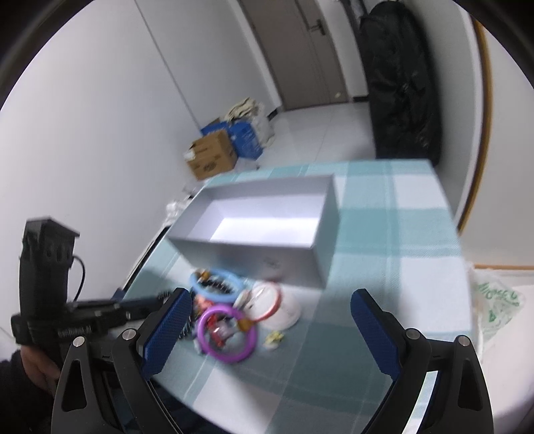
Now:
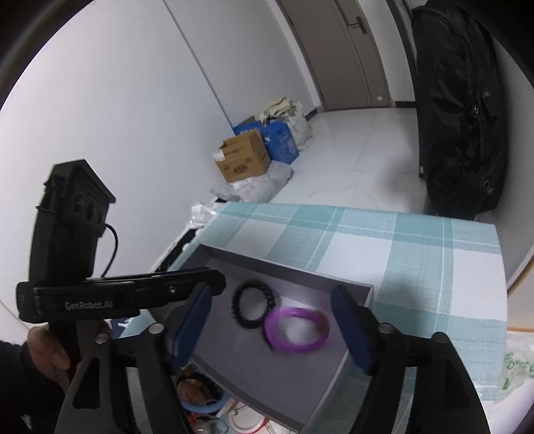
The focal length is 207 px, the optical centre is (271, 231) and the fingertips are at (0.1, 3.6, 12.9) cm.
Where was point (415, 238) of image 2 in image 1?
[363, 173]
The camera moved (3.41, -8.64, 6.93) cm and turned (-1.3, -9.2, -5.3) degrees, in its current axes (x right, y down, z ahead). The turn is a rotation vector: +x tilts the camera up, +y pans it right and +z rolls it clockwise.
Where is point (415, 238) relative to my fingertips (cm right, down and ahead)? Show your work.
In image 1: (363, 173)
Lens distortion: too large to triangulate
Depth by eye ≈ 18.5 cm
Right of the camera ≈ 15.6 cm
Down from the camera ≈ 0.8 cm
Offset = (right, down, depth) − fingertips = (15.6, 0.8, 18.5) − (0.1, 3.6, 12.9) = (15.5, -2.8, 5.6) cm
Between the fingers? no
